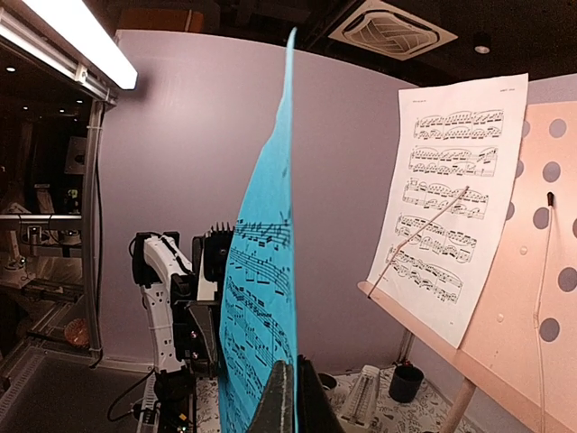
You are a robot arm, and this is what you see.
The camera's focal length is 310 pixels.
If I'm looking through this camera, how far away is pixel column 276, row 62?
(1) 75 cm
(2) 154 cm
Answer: 1
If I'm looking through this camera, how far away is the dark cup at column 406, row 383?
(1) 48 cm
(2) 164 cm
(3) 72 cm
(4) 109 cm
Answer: 3
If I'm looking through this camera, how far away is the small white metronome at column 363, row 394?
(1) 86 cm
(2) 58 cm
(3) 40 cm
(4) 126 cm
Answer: 2
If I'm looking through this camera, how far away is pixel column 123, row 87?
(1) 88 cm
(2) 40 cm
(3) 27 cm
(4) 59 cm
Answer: 4
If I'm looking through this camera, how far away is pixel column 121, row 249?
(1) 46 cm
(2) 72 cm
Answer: 2
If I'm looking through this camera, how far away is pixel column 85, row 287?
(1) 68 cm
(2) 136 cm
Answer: 1
